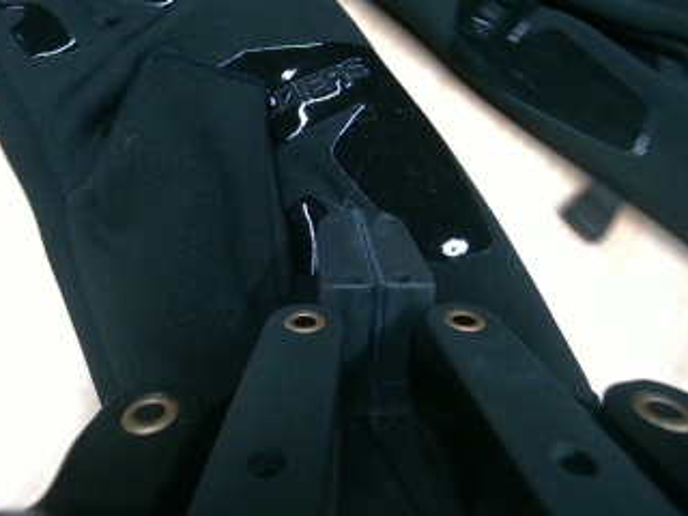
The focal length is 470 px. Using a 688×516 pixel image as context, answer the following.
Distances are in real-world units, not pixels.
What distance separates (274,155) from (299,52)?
0.122ft

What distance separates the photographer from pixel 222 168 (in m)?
0.106

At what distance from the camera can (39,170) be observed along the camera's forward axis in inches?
3.82

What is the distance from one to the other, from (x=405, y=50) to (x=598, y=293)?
9.5 cm

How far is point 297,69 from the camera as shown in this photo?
125mm

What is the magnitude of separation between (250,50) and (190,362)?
8.5 centimetres

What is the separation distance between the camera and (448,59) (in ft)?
0.486

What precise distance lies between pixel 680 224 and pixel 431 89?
0.282 feet

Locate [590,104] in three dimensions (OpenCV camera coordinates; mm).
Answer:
(74, -46, 143)

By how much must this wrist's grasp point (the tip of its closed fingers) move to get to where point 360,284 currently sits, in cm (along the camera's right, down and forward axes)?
(-0.3, -0.2, -3.1)

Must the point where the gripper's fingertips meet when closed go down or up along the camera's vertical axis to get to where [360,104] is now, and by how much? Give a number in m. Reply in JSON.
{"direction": "up", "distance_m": 0.047}

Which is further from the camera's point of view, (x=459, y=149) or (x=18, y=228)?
(x=459, y=149)

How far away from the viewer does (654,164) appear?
14.0 centimetres

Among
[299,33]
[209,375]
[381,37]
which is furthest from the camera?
[381,37]

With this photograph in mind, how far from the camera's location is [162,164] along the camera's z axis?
101 mm

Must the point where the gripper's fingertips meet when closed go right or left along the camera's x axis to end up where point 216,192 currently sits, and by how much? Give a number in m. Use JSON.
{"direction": "left", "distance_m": 0.034}

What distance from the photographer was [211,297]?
0.094 metres

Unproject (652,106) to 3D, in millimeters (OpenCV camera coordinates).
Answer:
(94, -46, 146)

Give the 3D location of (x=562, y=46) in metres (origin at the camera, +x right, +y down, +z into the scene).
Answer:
(0.070, -0.068, 0.152)

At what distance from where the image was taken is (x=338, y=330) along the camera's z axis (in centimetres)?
7.4

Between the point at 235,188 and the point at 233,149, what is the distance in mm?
11

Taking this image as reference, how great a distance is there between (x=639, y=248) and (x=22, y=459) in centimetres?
16.9

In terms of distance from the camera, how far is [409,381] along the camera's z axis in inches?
3.36

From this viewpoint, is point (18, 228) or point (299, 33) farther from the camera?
point (299, 33)

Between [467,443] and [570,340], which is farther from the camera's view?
[570,340]

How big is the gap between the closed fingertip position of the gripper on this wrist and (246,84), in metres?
0.060

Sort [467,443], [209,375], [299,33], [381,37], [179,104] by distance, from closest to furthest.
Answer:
1. [467,443]
2. [209,375]
3. [179,104]
4. [299,33]
5. [381,37]
